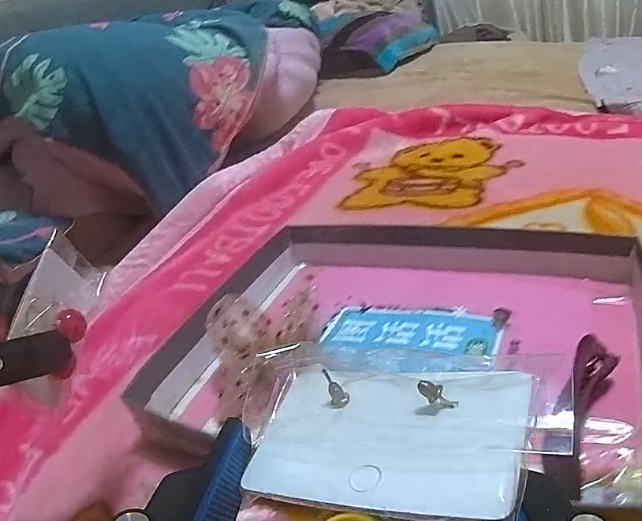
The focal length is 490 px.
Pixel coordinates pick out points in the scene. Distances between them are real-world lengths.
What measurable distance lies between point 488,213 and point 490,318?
6.35 inches

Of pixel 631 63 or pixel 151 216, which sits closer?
pixel 151 216

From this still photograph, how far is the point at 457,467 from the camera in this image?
0.085m

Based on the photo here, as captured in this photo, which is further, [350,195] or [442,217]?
[350,195]

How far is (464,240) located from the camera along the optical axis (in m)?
0.368

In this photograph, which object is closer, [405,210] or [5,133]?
[405,210]

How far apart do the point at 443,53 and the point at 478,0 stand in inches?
52.37

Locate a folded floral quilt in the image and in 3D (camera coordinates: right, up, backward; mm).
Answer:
[88,109], at (-274, 183, -505)

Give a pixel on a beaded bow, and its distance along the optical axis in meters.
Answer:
[246, 345], 0.312 meters

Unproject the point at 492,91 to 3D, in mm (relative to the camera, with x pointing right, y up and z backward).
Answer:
(338, 349, -896)

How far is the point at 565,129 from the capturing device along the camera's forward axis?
59.8cm

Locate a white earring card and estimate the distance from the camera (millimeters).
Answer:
[396,440], 97 millimeters

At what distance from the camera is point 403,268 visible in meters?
0.399

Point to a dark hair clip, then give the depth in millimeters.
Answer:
[589, 377], 219 millimeters

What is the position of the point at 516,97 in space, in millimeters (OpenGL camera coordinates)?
(364, 320, -836)

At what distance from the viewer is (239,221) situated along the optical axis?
1.830ft

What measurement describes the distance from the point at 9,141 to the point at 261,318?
1.685 feet

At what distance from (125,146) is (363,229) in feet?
1.048

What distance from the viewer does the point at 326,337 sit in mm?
342

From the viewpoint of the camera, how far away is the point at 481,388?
0.097 metres

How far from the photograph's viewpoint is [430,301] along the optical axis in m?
0.352
